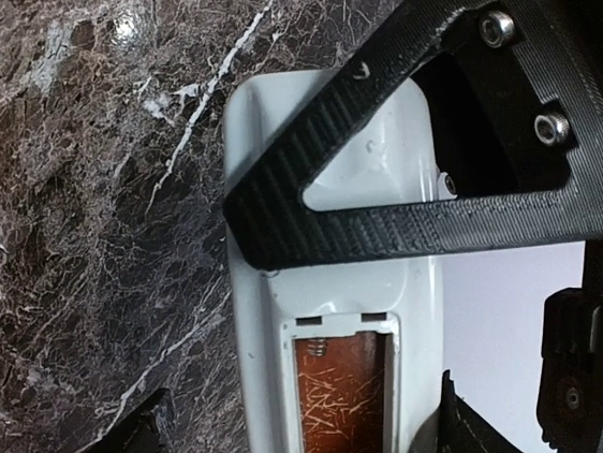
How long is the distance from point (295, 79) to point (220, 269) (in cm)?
24.7

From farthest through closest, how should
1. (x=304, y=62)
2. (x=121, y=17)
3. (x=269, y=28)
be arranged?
(x=304, y=62) > (x=269, y=28) > (x=121, y=17)

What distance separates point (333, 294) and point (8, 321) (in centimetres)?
20.6

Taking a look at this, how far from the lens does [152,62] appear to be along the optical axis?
0.200 meters

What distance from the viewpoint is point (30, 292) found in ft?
0.572

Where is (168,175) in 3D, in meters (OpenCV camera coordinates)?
(-0.090, -0.034, 0.237)

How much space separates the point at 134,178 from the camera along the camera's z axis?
216 mm

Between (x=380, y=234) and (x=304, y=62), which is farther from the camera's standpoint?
(x=304, y=62)

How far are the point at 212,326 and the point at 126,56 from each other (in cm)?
23.0

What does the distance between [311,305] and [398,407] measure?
3.2cm

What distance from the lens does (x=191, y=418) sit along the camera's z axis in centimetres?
32.0

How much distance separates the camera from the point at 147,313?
25.2cm

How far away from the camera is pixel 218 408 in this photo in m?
0.350

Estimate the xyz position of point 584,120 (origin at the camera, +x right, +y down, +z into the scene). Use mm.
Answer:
(49, -18, 49)

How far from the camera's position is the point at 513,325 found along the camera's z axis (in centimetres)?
54.9

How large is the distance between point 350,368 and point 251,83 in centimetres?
6.6

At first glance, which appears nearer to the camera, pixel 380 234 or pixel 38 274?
pixel 380 234

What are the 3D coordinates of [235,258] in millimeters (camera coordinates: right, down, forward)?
(-14, 7, 75)

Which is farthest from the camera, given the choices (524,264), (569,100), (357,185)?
(524,264)

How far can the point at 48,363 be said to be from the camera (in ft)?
0.626

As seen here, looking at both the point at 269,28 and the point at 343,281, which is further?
the point at 269,28

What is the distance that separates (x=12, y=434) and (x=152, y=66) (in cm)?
26.8

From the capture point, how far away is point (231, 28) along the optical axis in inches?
9.33
